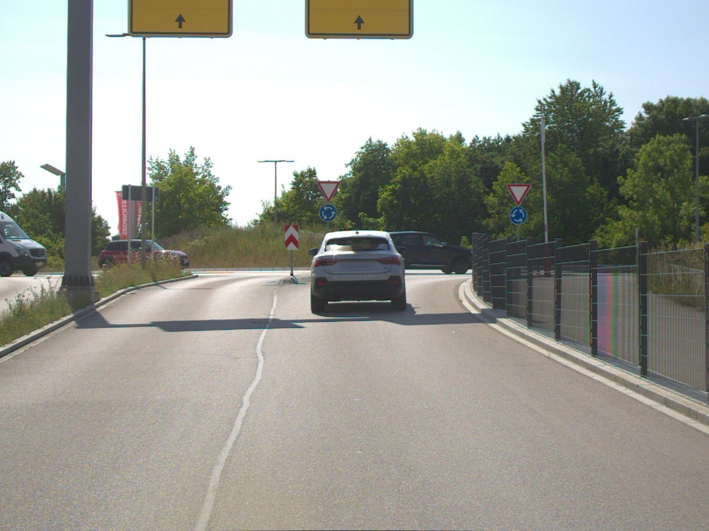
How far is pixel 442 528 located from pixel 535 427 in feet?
14.2

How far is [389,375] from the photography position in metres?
16.7

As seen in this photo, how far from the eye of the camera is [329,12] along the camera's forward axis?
110ft

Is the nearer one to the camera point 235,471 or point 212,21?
point 235,471

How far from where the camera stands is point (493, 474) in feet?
32.4

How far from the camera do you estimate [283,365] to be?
59.5 ft

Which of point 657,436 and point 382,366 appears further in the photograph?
point 382,366

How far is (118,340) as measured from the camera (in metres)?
22.7

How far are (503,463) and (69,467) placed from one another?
292 centimetres

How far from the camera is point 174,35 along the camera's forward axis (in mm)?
33547

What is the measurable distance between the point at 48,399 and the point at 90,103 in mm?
19543

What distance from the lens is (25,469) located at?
10226mm

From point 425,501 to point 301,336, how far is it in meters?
13.9

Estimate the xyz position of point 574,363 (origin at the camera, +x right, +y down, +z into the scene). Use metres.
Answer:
(2.56, 1.14, 17.71)

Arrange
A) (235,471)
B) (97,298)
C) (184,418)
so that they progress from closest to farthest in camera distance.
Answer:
(235,471), (184,418), (97,298)

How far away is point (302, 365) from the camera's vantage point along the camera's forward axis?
17.9m

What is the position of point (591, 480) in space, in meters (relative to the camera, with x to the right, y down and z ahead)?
(1.49, 1.34, 9.54)

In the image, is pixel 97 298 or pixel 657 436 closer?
pixel 657 436

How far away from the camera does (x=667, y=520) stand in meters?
8.22

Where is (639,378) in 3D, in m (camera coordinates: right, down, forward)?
(2.86, 1.13, 15.25)

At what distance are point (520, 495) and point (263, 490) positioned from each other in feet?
5.09

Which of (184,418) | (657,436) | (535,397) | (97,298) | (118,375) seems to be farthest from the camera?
(97,298)

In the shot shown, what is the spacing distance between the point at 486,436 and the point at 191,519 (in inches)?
150
